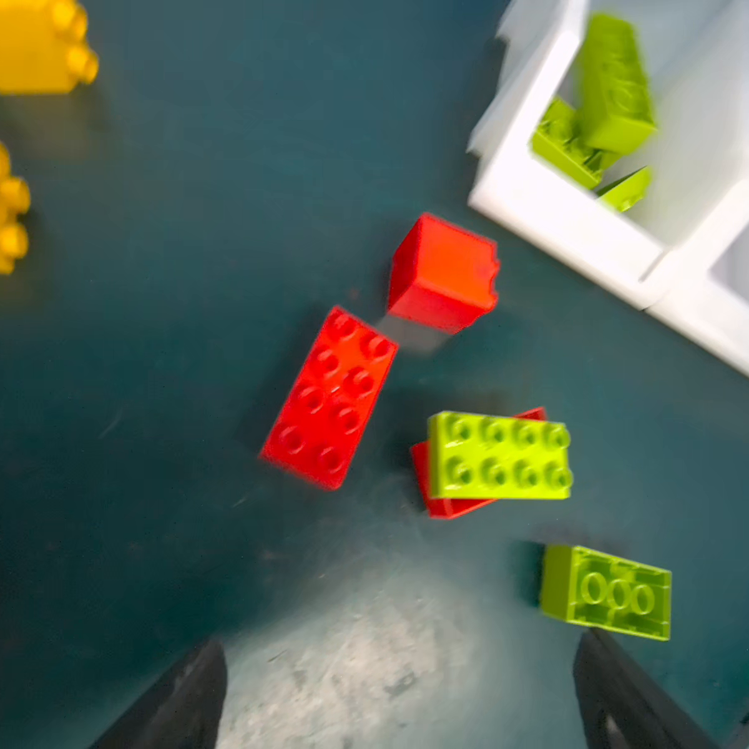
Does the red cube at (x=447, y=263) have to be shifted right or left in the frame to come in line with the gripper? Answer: left
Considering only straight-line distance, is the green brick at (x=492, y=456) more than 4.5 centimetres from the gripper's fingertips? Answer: yes
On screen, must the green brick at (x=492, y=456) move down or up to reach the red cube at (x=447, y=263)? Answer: up
